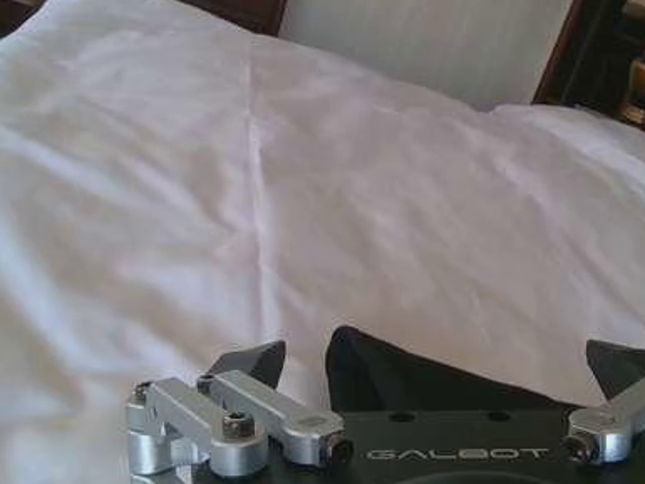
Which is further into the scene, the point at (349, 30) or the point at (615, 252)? the point at (349, 30)
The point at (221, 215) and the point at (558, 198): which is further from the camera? the point at (558, 198)
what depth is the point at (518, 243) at around 0.675 metres
